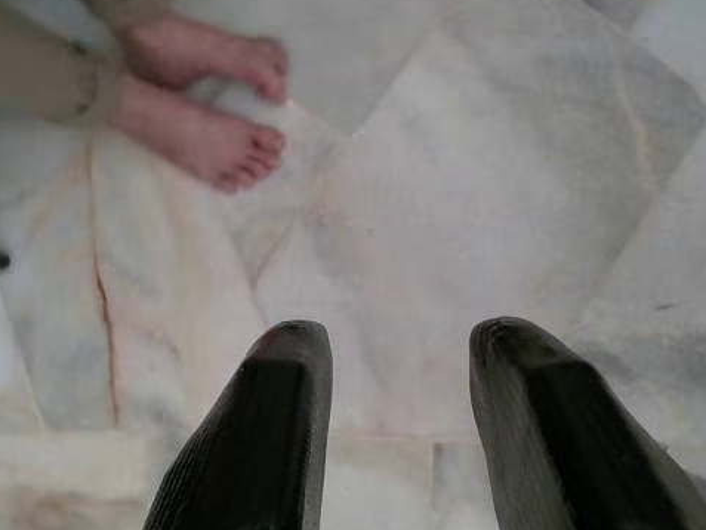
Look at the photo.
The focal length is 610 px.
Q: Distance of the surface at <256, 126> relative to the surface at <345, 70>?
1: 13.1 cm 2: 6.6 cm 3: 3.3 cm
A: 1
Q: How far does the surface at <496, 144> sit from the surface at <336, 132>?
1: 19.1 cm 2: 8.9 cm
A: 1
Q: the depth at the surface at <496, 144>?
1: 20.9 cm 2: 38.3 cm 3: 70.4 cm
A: 3
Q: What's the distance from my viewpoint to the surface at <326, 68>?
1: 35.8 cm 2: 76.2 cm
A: 2
